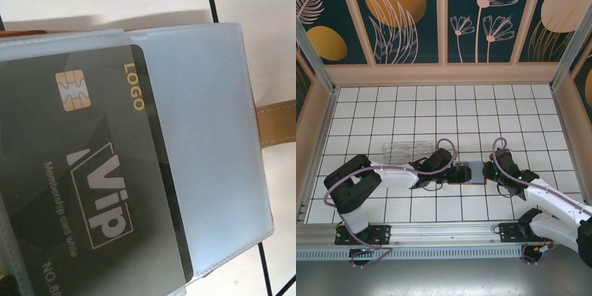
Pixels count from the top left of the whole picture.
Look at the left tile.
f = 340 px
Q1. Is the black card at (82, 200) inside 6.9 centimetres of the manipulator's finger tips? Answer in JSON.
A1. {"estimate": true}

